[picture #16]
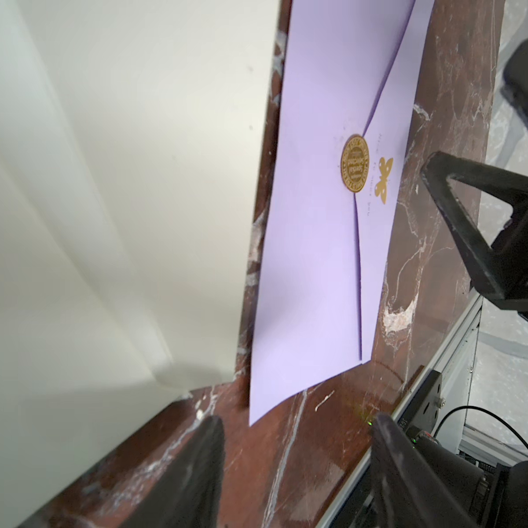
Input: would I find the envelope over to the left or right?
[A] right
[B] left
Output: A
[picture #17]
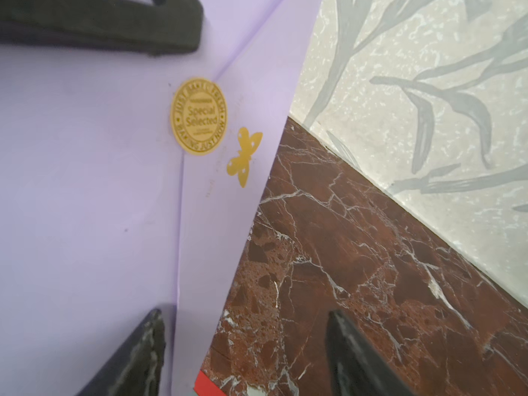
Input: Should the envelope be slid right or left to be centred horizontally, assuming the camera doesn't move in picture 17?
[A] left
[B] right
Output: B
